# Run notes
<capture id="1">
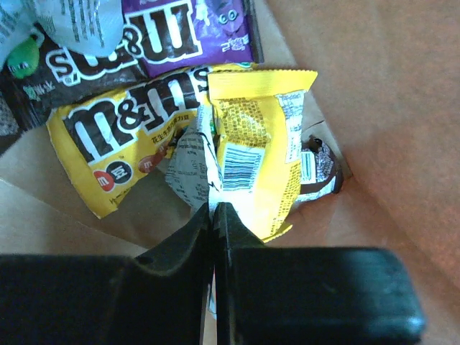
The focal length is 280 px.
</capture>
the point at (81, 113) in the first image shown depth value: 14.7 centimetres
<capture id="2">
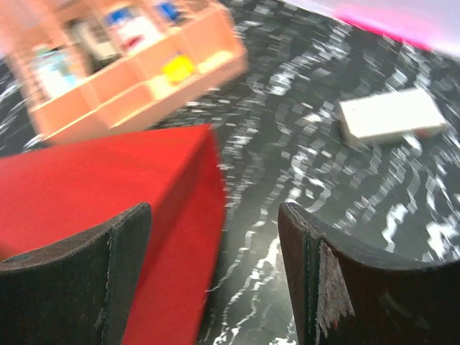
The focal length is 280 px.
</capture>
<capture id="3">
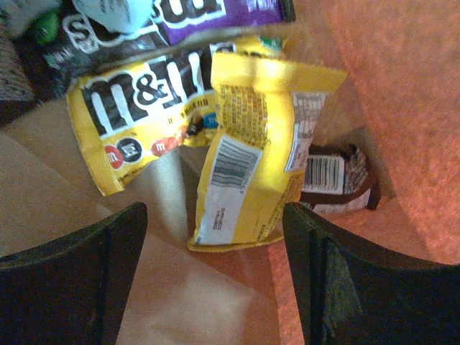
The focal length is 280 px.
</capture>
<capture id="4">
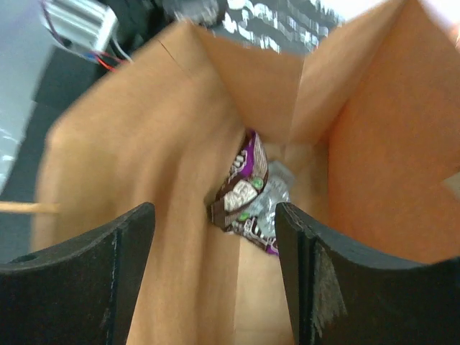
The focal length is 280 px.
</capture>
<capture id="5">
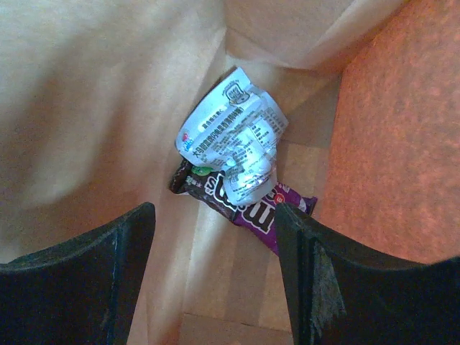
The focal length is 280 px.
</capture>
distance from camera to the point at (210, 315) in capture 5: 28.3 centimetres
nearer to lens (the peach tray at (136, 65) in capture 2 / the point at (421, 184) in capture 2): the point at (421, 184) in capture 2
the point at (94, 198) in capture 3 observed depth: 14.6 centimetres
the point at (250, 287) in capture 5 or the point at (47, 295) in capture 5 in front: the point at (47, 295) in capture 5
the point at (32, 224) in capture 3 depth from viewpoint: 12.8 centimetres
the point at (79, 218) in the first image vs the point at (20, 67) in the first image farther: the point at (79, 218) in the first image
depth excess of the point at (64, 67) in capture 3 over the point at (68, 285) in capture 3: 5.4 centimetres
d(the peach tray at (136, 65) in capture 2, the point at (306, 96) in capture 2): 27.4 centimetres
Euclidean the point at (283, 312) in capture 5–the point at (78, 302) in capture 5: 25.4 centimetres
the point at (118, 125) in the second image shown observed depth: 44.1 centimetres
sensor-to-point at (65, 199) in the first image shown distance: 15.4 centimetres
